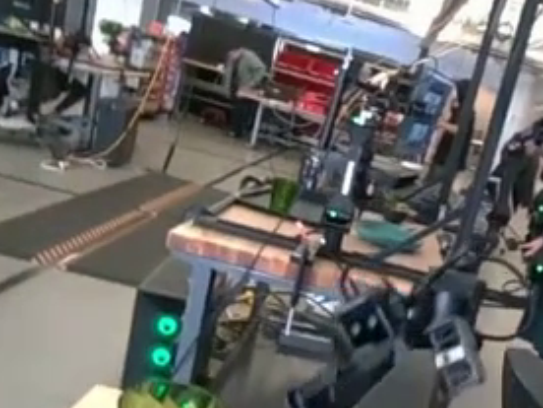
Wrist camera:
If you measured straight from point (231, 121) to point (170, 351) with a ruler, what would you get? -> about 4.03 metres
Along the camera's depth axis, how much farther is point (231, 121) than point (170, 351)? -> about 3.82 metres
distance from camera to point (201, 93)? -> about 6.23 metres
